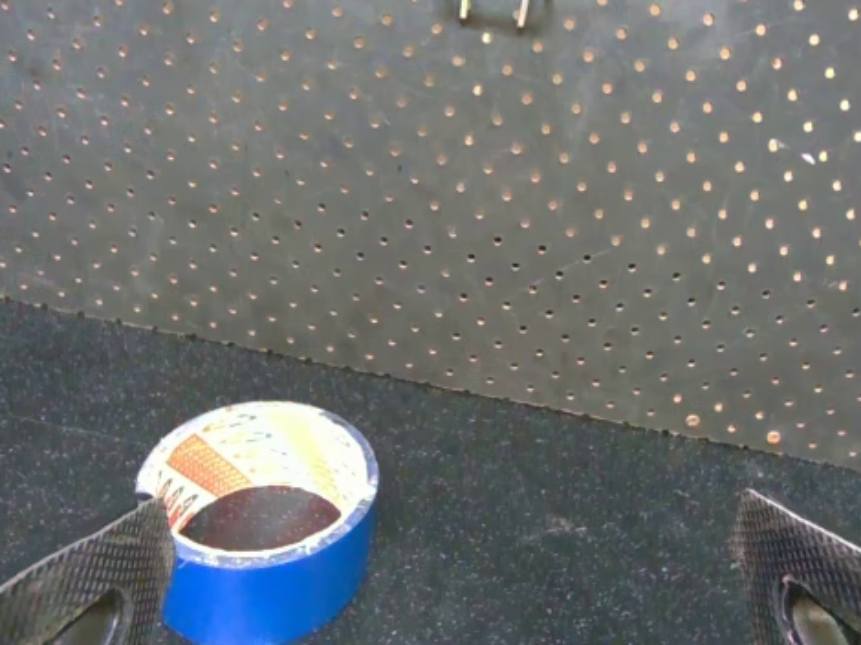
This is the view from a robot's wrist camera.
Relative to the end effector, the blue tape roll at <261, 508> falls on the left.
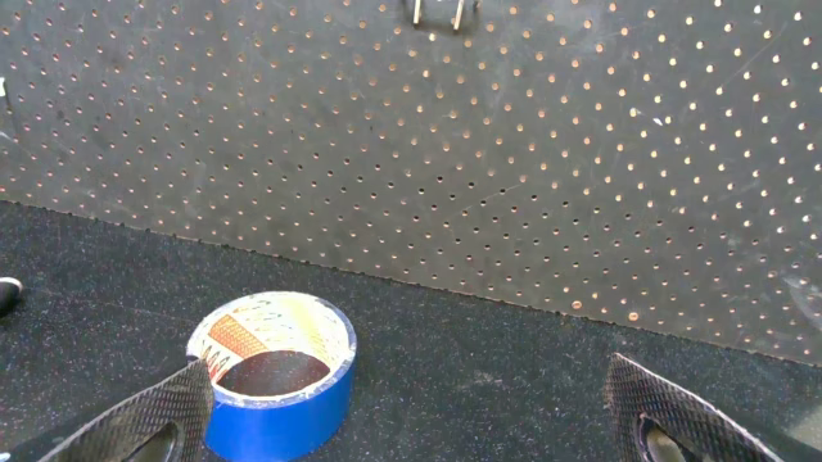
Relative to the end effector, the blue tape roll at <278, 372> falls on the left.
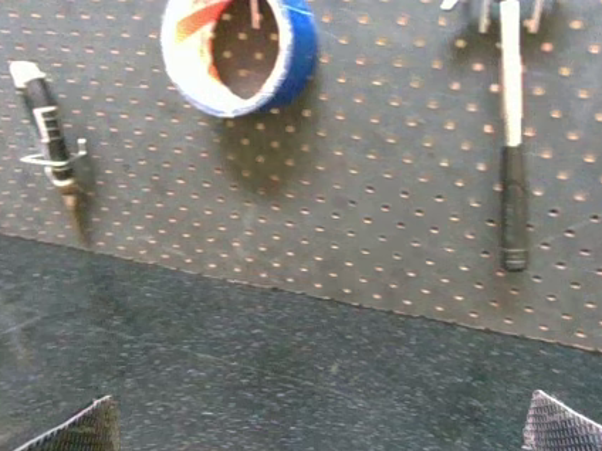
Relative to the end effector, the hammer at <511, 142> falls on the right.
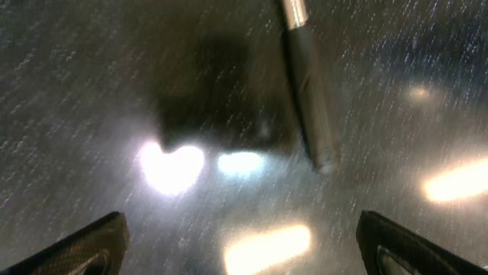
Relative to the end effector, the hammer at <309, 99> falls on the right.
